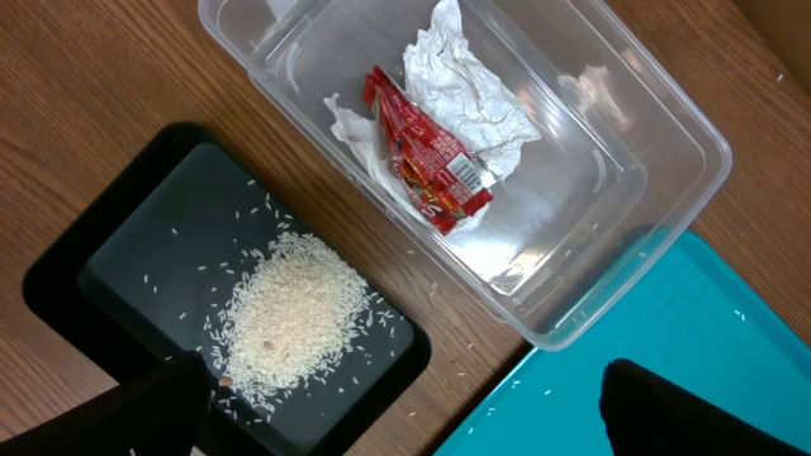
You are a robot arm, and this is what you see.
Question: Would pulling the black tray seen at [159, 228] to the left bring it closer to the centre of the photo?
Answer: No

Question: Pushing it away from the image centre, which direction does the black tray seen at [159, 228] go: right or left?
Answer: Left

